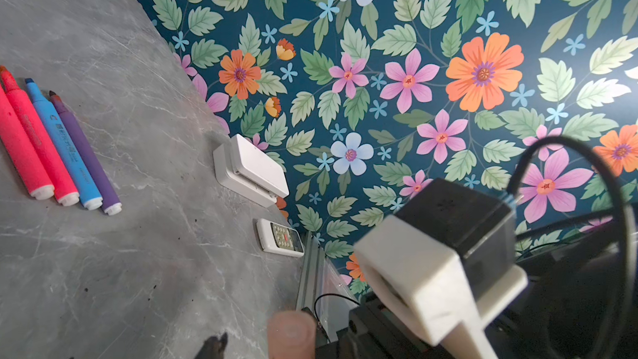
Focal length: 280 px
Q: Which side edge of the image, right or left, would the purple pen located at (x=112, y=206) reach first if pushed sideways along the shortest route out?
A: left
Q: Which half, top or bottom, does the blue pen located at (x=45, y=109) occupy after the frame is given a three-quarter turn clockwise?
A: bottom
